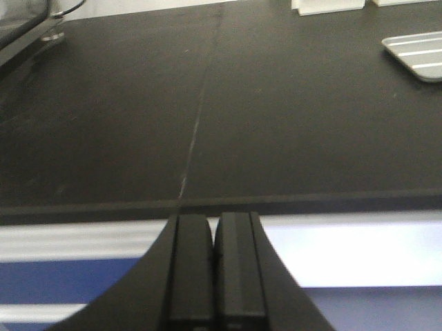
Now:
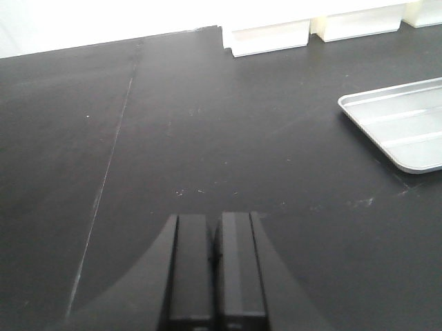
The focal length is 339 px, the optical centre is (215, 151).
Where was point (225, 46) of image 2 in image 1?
[293, 7]
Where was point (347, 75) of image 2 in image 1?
[394, 28]
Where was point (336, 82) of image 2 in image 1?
[384, 32]
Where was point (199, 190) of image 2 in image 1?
[272, 89]
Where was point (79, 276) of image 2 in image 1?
[195, 123]
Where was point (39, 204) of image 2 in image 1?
[162, 93]
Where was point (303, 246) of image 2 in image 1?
[342, 115]
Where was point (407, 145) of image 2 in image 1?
[430, 68]
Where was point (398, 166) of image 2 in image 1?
[419, 77]
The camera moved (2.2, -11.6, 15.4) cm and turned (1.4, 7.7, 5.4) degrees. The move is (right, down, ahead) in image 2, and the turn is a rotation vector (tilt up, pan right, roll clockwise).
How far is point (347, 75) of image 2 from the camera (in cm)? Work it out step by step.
Same point in image 1: (394, 28)
Lens distortion: small
Without the rotation = (394, 28) rotated by (-1.4, -7.7, -5.4) degrees = (327, 31)
Shift in y = 31 − 75 = -44 px
Pixels from centre = 31 − 151 = -120 px
Depth = (focal length × move down − pixels from centre × move ahead) / shift = (339 × (-11.6) − (-120) × 15.4) / (-44) = (-3932.4 − (-1848)) / (-44) = -2084.4 / (-44) = 47.4 cm
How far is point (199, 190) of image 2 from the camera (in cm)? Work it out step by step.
Same point in image 1: (272, 89)
Lens distortion: small
Without the rotation = (272, 89) rotated by (-1.4, -7.7, -5.4) degrees = (220, 95)
Shift in y = 95 − 190 = -95 px
Pixels from centre = 95 − 151 = -56 px
Depth = (focal length × move down − pixels from centre × move ahead) / shift = (339 × (-11.6) − (-56) × 15.4) / (-95) = (-3932.4 − (-862.4)) / (-95) = -3070 / (-95) = 32.3 cm
